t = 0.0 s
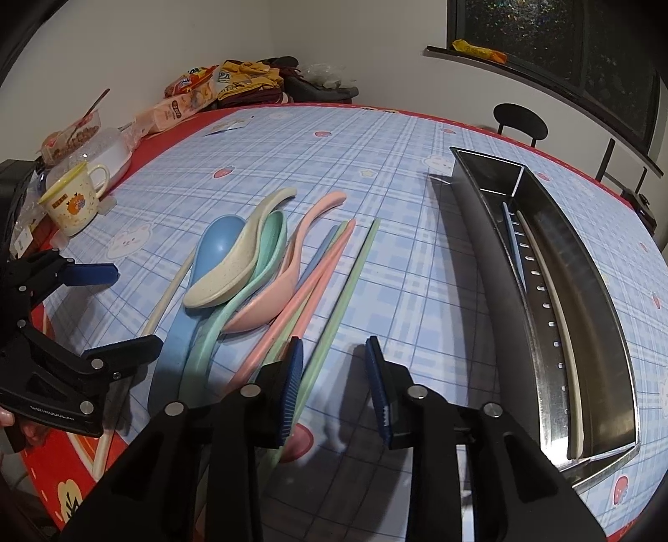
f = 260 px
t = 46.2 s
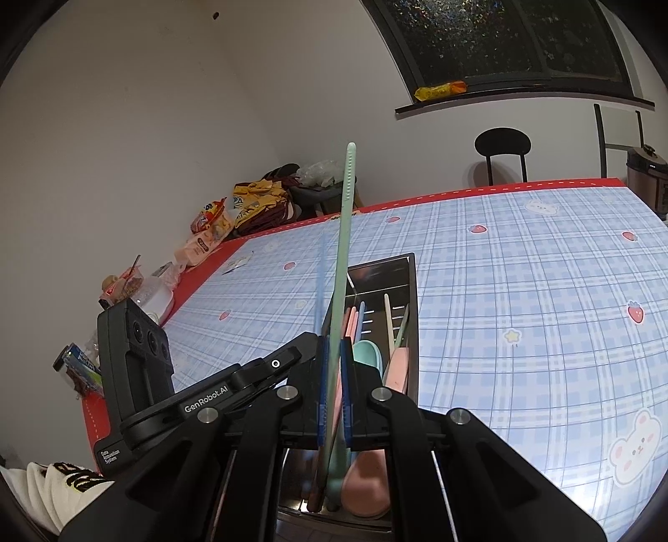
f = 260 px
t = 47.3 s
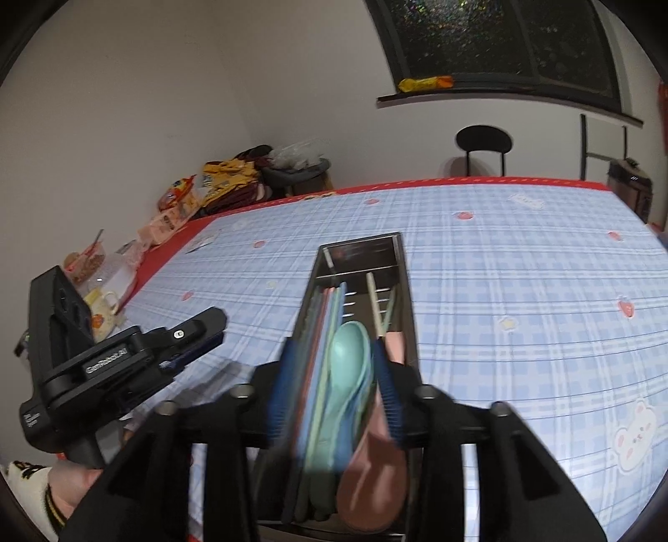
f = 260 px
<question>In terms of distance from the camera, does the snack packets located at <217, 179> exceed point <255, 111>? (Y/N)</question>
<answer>N</answer>
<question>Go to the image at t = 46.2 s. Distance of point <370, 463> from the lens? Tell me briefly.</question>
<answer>Maybe 13.5 centimetres.</answer>
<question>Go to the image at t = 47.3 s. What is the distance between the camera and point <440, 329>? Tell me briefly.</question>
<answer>Close to 21.1 centimetres.</answer>
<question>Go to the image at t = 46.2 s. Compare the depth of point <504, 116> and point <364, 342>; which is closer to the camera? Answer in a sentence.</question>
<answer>Point <364, 342> is closest.</answer>
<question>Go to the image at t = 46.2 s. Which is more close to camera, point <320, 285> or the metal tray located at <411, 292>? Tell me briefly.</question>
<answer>The metal tray located at <411, 292>.</answer>
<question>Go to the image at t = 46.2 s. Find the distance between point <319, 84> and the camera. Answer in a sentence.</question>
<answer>I'd say 104.8 centimetres.</answer>
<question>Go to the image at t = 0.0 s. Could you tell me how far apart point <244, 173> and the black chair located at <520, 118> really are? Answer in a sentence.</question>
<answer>They're about 108.0 centimetres apart.</answer>
